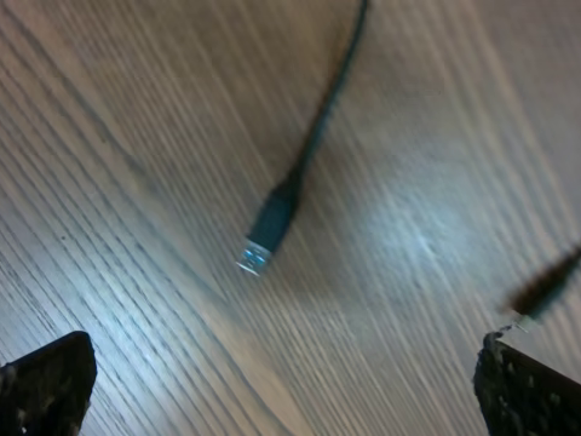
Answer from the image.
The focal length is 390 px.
In camera coordinates, the table at (84, 182) has a depth of seven inches.
When the surface at (579, 29) and the surface at (220, 416) are compared by distance to the camera, the closer is the surface at (579, 29).
The range from the camera to the surface at (58, 120) is seven inches.
The actual distance between the table at (84, 182) and the surface at (220, 416) is close to five inches.
The distance between the lens and the surface at (450, 171) is seven inches.
Relative to the camera, the surface at (343, 150) sits at a depth of seven inches.
